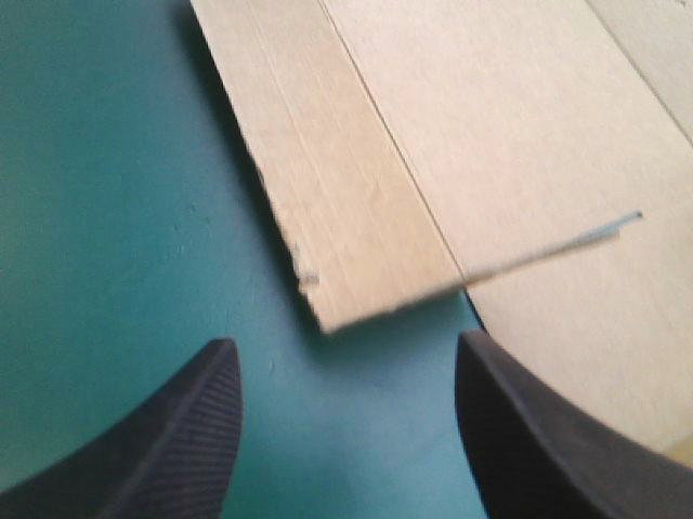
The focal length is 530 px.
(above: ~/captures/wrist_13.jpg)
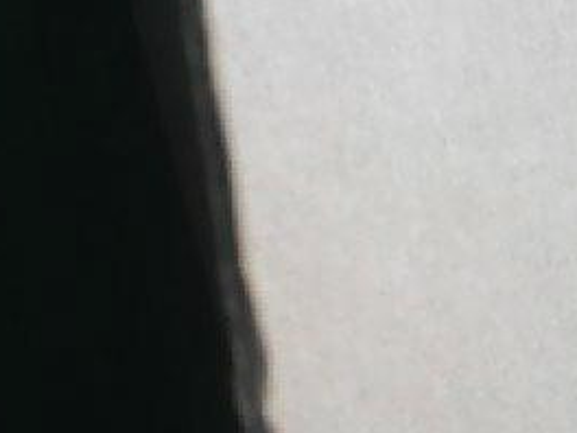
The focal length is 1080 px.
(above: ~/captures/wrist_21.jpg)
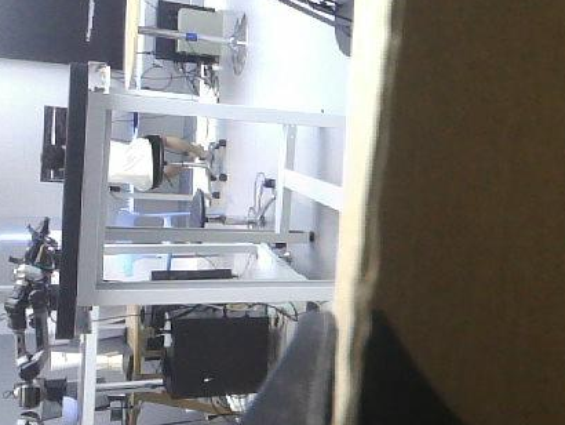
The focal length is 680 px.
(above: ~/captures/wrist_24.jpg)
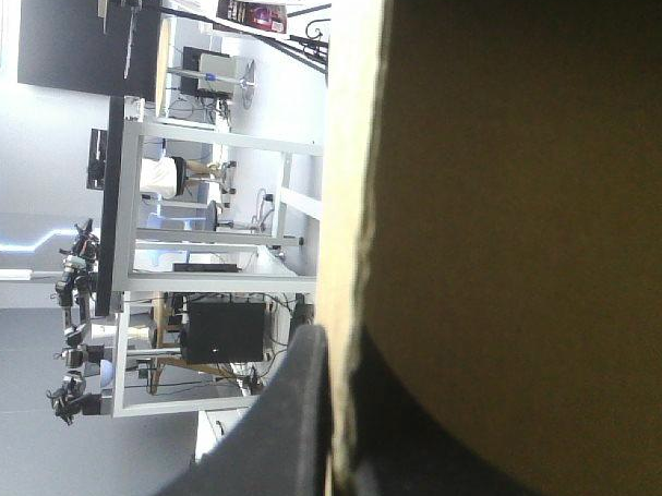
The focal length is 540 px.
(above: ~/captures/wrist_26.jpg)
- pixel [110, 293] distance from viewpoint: 214.6 centimeters
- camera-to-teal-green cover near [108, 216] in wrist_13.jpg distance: 27.6 centimeters
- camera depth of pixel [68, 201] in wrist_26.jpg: 486.8 centimeters
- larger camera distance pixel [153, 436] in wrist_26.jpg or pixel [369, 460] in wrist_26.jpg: Pixel [153, 436] in wrist_26.jpg
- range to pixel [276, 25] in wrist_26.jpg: 242.5 centimeters
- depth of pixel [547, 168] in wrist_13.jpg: 30.5 centimeters
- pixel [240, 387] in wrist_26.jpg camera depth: 395.6 centimeters
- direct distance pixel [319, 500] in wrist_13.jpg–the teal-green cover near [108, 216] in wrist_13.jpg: 17.1 centimeters
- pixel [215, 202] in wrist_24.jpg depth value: 550.7 centimeters
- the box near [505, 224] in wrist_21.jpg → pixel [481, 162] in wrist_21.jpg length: 1.3 centimeters
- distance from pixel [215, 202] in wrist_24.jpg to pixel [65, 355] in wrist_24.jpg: 225.9 centimeters
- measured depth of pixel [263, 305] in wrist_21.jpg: 17.1 centimeters
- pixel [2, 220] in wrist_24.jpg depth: 514.1 centimeters
